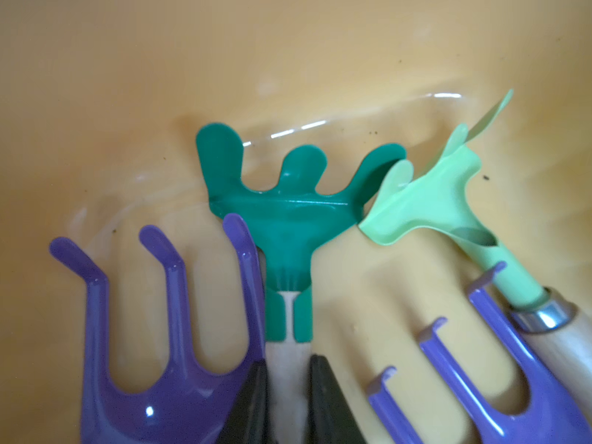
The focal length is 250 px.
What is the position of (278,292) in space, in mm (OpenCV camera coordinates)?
(-7, 25, 94)

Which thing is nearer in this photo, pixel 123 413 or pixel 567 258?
pixel 123 413

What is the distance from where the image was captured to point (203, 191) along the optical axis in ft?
0.356

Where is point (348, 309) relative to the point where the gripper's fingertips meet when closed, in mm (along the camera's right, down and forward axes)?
(24, -17, 10)

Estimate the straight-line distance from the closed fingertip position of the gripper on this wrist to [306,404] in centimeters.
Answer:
1.7

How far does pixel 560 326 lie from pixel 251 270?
125 millimetres

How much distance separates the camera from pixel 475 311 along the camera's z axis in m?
0.111

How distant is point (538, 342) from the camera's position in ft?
0.335

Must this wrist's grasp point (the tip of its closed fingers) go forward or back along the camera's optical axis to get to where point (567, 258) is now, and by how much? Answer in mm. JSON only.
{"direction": "forward", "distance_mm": 25}

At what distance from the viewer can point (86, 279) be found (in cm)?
9.5

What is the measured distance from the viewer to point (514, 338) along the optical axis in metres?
0.107

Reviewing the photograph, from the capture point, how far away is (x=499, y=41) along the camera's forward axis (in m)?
0.103

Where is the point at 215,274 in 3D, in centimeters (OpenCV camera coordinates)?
(-3.4, 2.1, 10.3)

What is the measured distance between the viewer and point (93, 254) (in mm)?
99

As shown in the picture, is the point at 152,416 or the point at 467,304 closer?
the point at 152,416

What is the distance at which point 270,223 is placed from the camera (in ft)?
0.345

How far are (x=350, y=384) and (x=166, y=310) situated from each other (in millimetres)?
78

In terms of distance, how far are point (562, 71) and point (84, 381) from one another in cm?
21.4

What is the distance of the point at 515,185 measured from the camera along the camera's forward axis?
124mm

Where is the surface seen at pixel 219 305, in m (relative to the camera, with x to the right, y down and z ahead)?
(-0.031, 0.032, 0.100)

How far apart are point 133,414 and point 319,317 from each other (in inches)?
3.00

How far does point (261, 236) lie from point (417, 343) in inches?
3.06

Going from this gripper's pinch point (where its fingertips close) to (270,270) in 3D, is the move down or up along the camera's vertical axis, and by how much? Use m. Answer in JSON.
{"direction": "up", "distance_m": 0.034}

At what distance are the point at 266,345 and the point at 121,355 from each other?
0.057 m

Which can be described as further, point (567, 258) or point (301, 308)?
point (567, 258)
